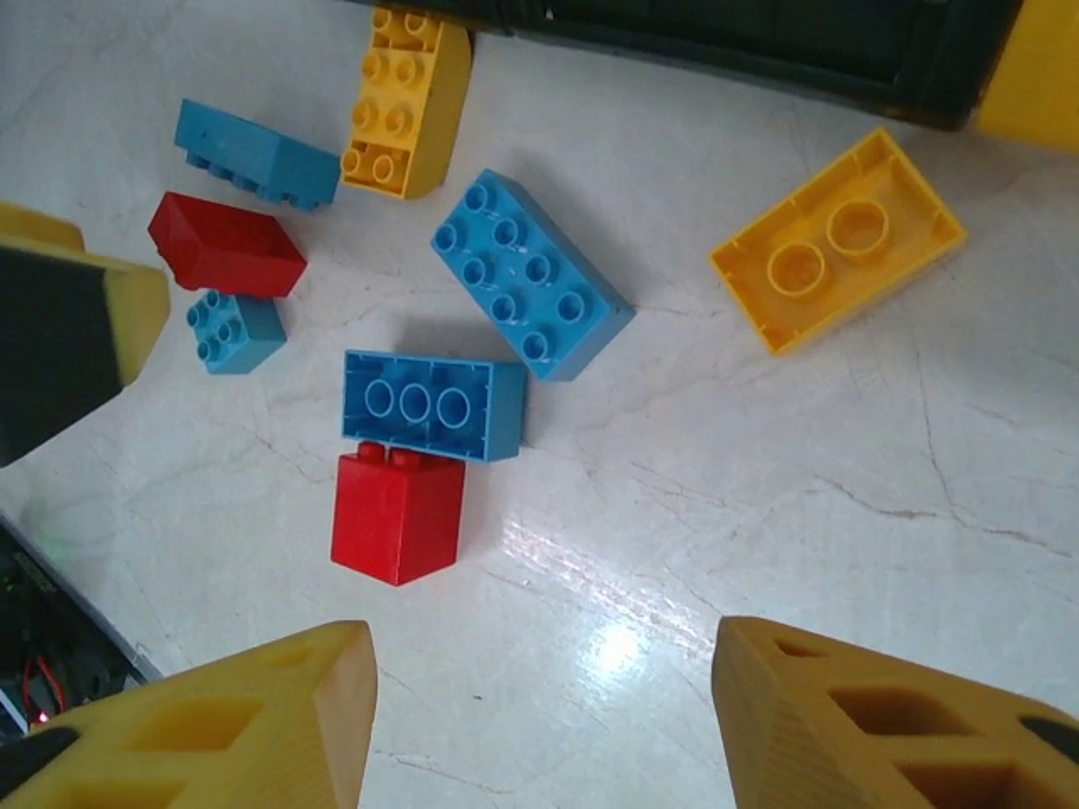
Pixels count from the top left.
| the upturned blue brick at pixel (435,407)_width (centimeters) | 3.1 |
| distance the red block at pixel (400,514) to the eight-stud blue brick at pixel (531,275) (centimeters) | 8.7 |
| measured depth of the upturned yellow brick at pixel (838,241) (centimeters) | 15.6 |
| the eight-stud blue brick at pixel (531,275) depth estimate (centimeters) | 19.8 |
